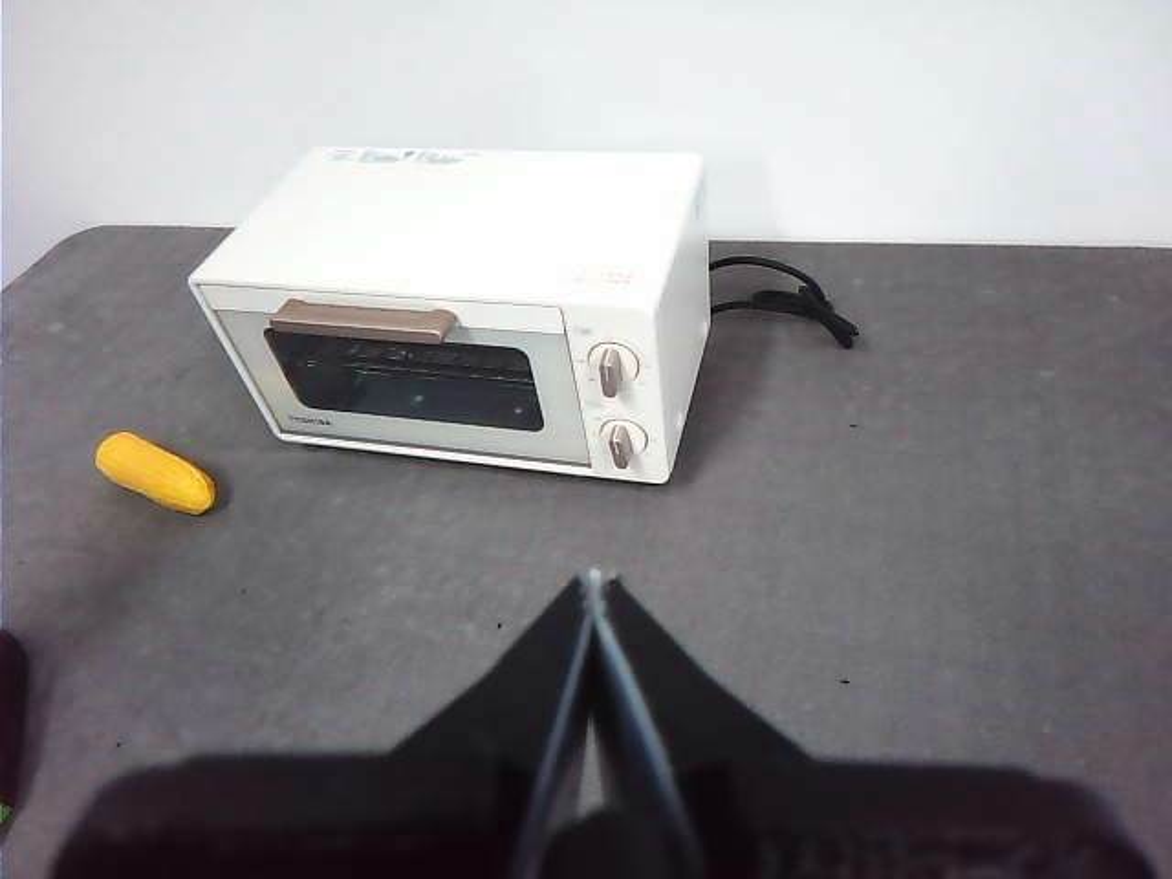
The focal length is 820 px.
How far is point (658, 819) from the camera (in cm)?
8.0
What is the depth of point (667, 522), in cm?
66.4
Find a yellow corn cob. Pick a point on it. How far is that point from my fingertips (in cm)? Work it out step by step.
Where the fingertips would meet: pixel (599, 596), depth ≈ 13.4 cm
Yellow corn cob: pixel (132, 462), depth ≈ 71.9 cm
Ahead = object depth - fingertip depth = 71.9 - 13.4 = 58.5 cm
Right of the fingertips ≈ -40.5 cm
Down from the fingertips ≈ -0.4 cm
Distance = √(ahead² + right² + down²) = √(58.5² + (-40.5)² + (-0.4)²) = 71.2 cm
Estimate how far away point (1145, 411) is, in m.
0.693
